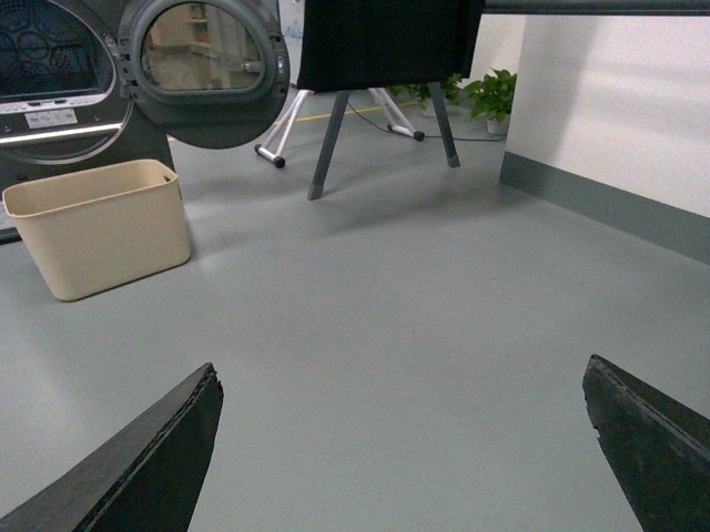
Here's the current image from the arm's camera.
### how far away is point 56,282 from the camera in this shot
102.9 centimetres

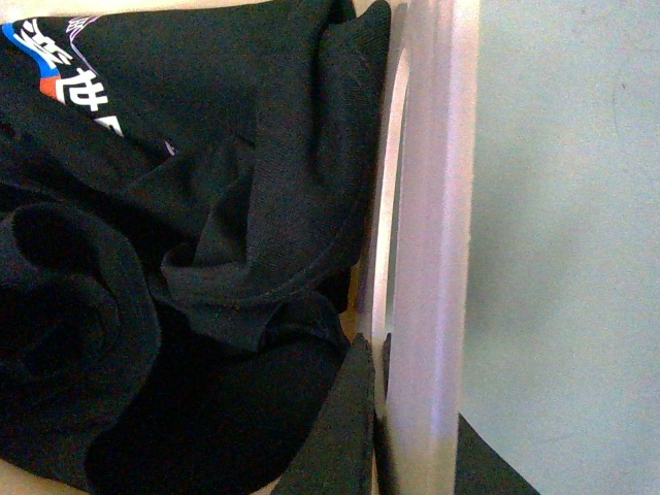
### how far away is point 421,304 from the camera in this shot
6.5 centimetres

